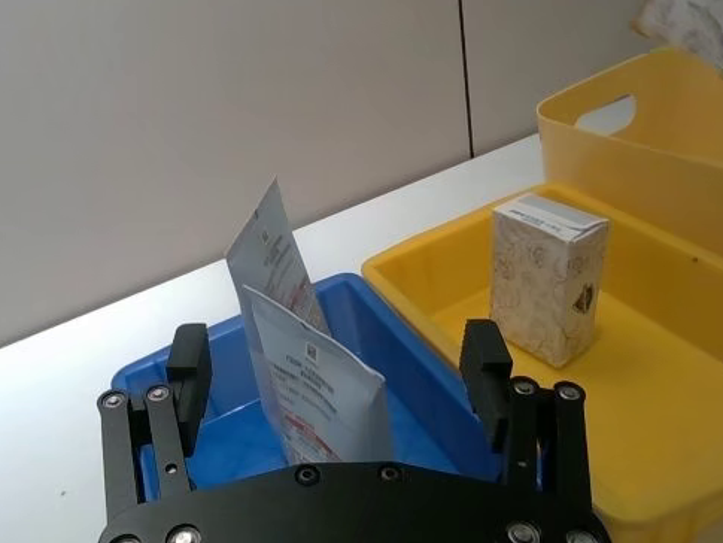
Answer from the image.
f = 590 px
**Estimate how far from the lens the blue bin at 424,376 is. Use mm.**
approx. 339 millimetres

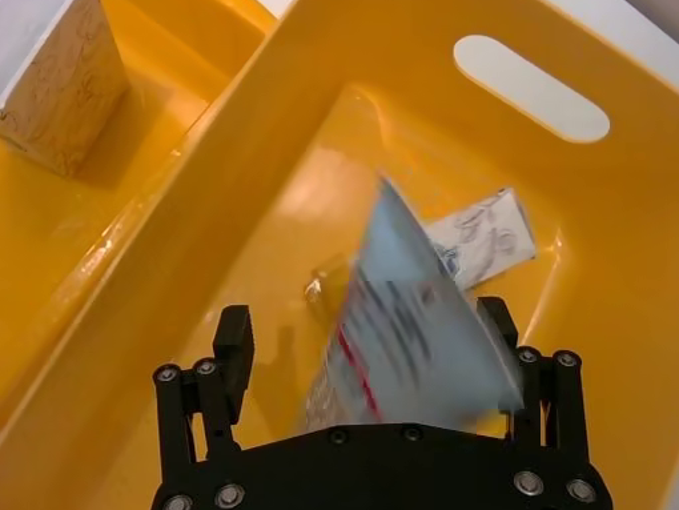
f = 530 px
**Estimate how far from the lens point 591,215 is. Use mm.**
approx. 263 millimetres

